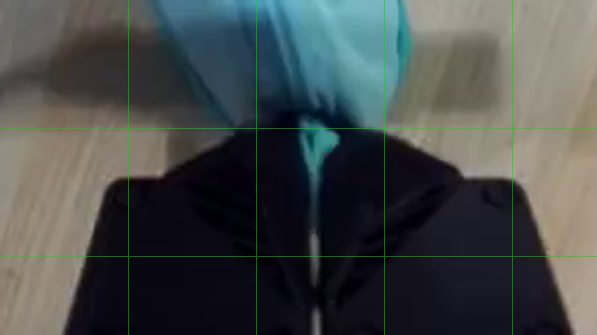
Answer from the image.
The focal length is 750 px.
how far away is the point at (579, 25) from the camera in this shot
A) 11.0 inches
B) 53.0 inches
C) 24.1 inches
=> A
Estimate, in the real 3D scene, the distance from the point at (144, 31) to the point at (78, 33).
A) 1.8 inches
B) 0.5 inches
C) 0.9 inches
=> C
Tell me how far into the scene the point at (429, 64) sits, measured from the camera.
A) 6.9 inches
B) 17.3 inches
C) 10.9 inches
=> C
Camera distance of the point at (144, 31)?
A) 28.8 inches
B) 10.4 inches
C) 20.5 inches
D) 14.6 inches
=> B
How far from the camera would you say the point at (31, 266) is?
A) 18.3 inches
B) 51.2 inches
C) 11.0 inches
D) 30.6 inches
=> C
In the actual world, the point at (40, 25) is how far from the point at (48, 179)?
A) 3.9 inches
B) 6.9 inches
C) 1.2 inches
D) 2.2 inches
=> D
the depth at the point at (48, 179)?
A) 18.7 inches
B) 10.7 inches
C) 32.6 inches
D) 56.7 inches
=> B
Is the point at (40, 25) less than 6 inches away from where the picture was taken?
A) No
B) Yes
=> A
